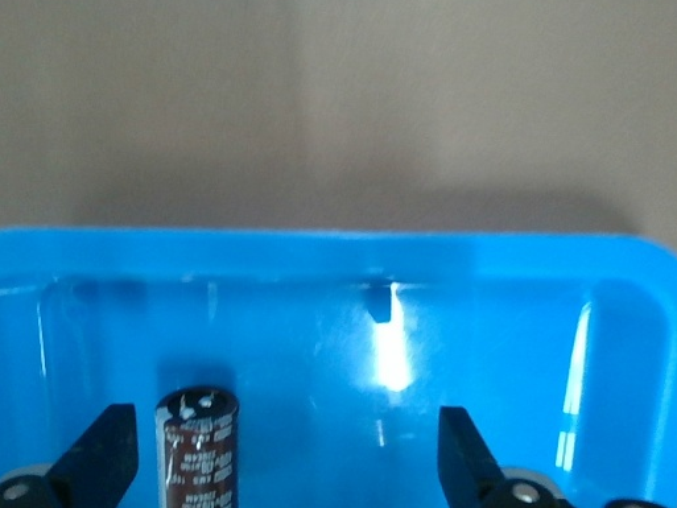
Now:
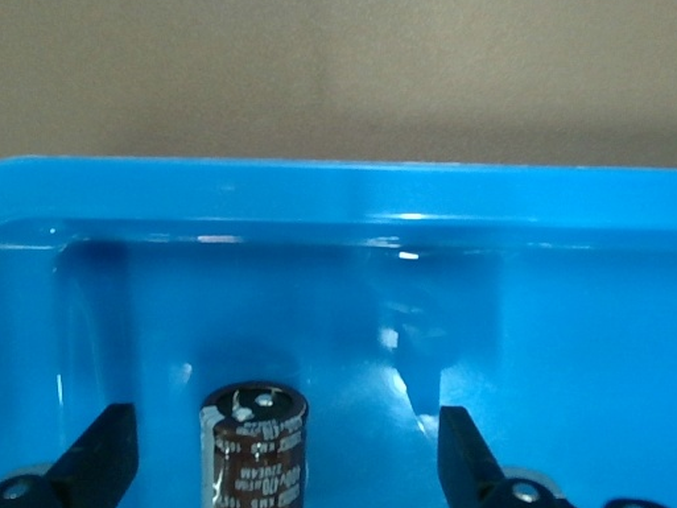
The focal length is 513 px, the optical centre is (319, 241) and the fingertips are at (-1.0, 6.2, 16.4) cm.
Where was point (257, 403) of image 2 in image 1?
[200, 404]
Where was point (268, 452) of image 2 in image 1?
[205, 442]
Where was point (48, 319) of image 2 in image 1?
[37, 342]
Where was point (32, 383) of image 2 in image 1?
[26, 392]
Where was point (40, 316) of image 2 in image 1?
[31, 339]
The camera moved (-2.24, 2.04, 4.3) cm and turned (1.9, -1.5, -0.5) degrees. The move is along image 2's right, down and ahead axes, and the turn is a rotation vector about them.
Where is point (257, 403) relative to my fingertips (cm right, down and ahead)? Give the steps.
In image 1: (200, 404)
Lens distortion: small
With the camera's turn undone = (200, 404) rotated by (-1.9, 1.5, 0.5) degrees = (211, 421)
Parallax in x = 211 − 257 = -46 px
Pixels from centre = 211 − 319 = -108 px
Depth = (focal length × move right − pixels from centre × move ahead) ÷ parallax = (513 × (-2.24) − (-108) × 4.3) ÷ (-46) = (-1149.12 − (-464.4)) ÷ (-46) = -684.72 ÷ (-46) = 14.9 cm
Right of the camera = (x − centre x) × depth ÷ focal length = (257 − 319) × 14.9 ÷ 513 = -1.8 cm
Down from the camera = (y − centre y) × depth ÷ focal length = (403 − 241) × 14.9 ÷ 513 = 4.7 cm
Offset = (right, down, depth) − fingertips = (-1.8, 4.7, 14.9) − (-1.0, 6.2, 16.4) = (-0.8, -1.5, -1.5) cm
Between the fingers? maybe
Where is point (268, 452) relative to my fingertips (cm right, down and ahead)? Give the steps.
In image 1: (205, 442)
Lens distortion: small
With the camera's turn undone = (205, 442) rotated by (-1.9, 1.5, 0.5) degrees = (216, 460)
Parallax in x = 216 − 268 = -52 px
Pixels from centre = 216 − 319 = -103 px
Depth = (focal length × move right − pixels from centre × move ahead) ÷ parallax = (513 × (-2.24) − (-103) × 4.3) ÷ (-52) = (-1149.12 − (-442.9)) ÷ (-52) = -706.22 ÷ (-52) = 13.6 cm
Right of the camera = (x − centre x) × depth ÷ focal length = (268 − 319) × 13.6 ÷ 513 = -1.4 cm
Down from the camera = (y − centre y) × depth ÷ focal length = (452 − 241) × 13.6 ÷ 513 = 5.6 cm
Offset = (right, down, depth) − fingertips = (-1.4, 5.6, 13.6) − (-1.0, 6.2, 16.4) = (-0.4, -0.6, -2.8) cm
Between the fingers? maybe
